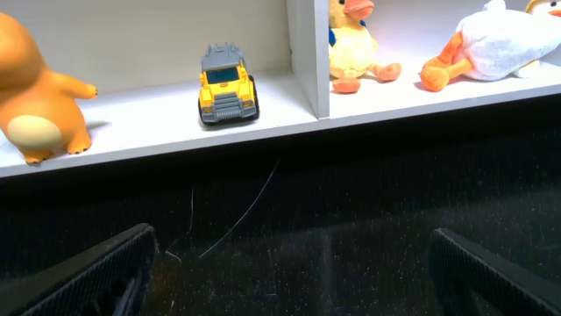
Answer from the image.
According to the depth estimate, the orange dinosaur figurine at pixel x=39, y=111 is 264 mm from the camera.
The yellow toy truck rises 71 mm from the shelf.
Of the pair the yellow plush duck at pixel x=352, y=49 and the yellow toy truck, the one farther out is the yellow plush duck.
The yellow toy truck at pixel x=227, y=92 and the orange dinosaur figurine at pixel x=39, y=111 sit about 176 mm from each other.
